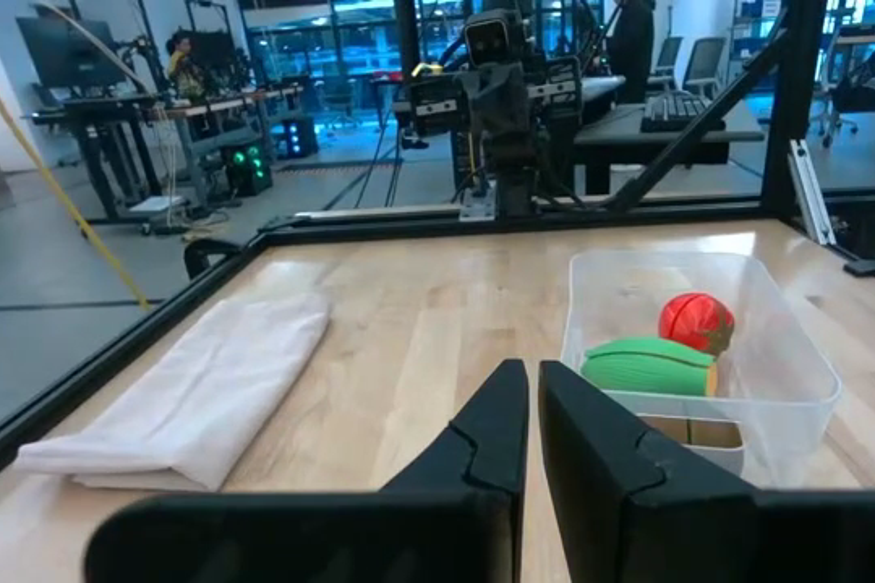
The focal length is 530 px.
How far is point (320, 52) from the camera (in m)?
4.28
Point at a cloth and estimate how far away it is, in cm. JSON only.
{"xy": [164, 442], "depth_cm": 33.3}
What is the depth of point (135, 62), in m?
3.59
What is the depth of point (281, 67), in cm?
426.5
